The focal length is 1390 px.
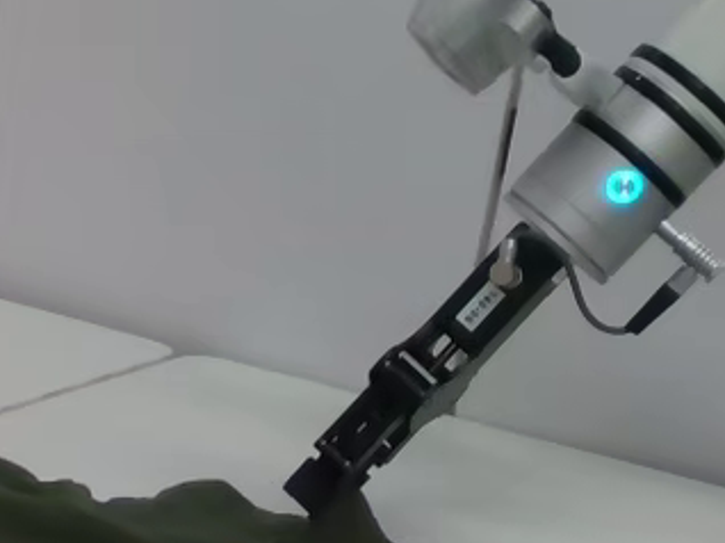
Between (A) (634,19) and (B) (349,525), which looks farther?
(A) (634,19)

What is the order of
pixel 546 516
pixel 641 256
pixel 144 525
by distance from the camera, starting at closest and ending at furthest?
pixel 144 525, pixel 546 516, pixel 641 256

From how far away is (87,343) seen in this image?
2.901ft

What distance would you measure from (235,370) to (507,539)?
0.922 feet

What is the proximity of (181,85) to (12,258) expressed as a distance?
17.7 centimetres

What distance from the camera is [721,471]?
2.736 ft

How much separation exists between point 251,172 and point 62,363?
0.180m

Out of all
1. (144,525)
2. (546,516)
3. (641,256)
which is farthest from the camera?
(641,256)

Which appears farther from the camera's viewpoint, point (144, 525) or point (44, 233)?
point (44, 233)

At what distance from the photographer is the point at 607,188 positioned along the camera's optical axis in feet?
1.793

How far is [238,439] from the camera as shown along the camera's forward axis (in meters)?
0.746

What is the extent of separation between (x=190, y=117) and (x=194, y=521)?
0.385 meters

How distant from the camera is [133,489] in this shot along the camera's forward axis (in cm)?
63.7

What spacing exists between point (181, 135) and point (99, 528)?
42.7 cm

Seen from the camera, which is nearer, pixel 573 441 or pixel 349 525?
pixel 349 525

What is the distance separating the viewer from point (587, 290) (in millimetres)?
847

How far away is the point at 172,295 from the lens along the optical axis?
0.928 m

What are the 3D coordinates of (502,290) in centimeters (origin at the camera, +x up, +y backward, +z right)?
(-0.8, -56.7, 5.6)

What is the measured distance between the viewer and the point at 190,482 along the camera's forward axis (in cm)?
63.7

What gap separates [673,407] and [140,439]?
0.323 metres

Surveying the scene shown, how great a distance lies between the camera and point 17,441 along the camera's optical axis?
0.671 metres

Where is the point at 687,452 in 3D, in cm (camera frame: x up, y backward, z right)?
(-10.8, -83.9, 19.1)

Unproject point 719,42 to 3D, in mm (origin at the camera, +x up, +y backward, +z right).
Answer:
(86, -550, 134)
